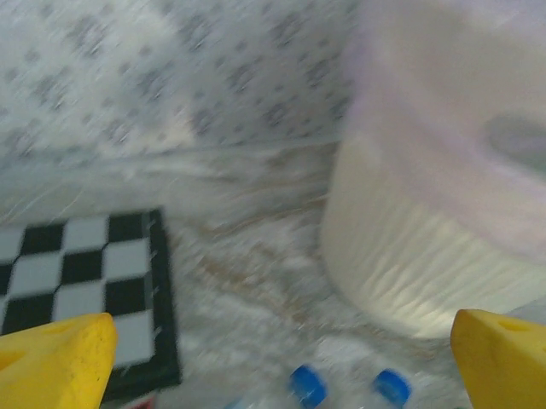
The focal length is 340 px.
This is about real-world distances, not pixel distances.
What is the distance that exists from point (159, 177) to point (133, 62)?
147mm

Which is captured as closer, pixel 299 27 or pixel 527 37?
pixel 527 37

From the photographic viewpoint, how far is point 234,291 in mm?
367

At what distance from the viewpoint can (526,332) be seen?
0.240 ft

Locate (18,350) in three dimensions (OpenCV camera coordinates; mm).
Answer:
(-55, 31, 70)

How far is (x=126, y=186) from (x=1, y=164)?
0.168 metres

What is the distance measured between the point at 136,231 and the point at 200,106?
0.679 ft

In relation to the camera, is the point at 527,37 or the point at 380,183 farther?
the point at 380,183

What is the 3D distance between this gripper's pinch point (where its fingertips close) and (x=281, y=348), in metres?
0.265

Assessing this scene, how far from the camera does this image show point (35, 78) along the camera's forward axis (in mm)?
375

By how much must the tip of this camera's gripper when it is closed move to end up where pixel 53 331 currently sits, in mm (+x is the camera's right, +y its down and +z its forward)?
(-55, -5, -14)

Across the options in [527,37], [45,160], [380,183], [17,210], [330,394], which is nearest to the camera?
[527,37]

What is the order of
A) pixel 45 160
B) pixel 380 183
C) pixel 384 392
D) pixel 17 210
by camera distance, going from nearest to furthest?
pixel 380 183
pixel 384 392
pixel 17 210
pixel 45 160

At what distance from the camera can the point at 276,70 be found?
0.465 m

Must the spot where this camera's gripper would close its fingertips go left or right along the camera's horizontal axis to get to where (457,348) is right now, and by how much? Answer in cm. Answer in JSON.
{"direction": "right", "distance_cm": 4.8}

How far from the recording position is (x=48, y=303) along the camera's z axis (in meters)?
0.296

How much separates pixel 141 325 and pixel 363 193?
0.729ft

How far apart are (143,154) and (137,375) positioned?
12.54 inches

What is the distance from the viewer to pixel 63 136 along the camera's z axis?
0.438 metres

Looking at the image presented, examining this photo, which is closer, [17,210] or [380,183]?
[380,183]

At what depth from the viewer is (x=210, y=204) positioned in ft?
1.442

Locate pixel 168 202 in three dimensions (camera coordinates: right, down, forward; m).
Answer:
(-0.141, -0.003, 0.434)

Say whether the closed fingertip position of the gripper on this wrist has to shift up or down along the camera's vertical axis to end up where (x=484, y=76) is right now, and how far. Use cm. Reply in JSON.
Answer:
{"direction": "up", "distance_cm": 9.1}

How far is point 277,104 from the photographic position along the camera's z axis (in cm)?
51.0

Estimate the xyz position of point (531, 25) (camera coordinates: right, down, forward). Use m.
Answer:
(0.100, -0.070, 0.130)

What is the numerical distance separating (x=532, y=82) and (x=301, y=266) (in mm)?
299

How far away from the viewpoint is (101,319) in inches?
3.44
